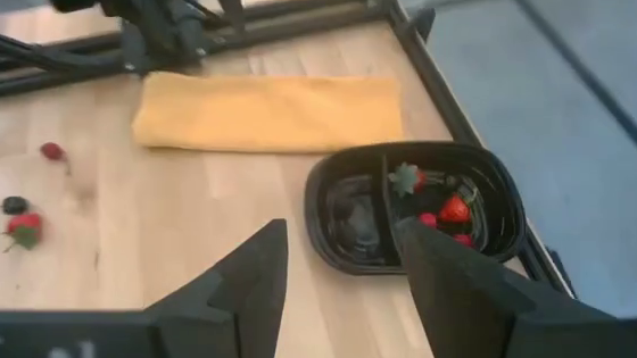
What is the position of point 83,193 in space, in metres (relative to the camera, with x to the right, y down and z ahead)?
(-0.296, 0.019, 0.450)

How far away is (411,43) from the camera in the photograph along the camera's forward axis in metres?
0.56

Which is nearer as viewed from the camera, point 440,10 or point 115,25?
point 115,25

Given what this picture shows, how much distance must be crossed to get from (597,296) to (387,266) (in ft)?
4.17

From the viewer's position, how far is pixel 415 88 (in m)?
0.54

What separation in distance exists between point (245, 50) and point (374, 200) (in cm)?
30.7

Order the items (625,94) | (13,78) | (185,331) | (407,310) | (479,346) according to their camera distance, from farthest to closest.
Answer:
(625,94) > (13,78) > (407,310) > (479,346) > (185,331)

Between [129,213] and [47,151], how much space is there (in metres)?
0.14

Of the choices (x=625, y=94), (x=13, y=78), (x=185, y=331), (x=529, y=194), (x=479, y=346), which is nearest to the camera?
(x=185, y=331)

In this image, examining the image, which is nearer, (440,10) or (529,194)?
(529,194)

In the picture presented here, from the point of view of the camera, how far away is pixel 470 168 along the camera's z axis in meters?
0.45

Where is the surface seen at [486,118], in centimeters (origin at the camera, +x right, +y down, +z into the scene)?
(70.3, -25.3, 156.4)

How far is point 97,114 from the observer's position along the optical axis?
0.50m

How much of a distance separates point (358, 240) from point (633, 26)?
2.18m

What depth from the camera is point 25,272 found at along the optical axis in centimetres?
40.5

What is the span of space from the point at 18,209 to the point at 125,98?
0.20m

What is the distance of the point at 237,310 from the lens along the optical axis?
6.3 cm

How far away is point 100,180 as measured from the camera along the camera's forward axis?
0.46 meters

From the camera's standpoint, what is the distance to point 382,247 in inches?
16.22

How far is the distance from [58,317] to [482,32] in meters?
2.06

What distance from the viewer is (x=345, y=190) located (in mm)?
444

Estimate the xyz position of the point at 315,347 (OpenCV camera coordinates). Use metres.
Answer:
(-0.003, 0.176, 0.380)

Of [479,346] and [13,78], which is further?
[13,78]
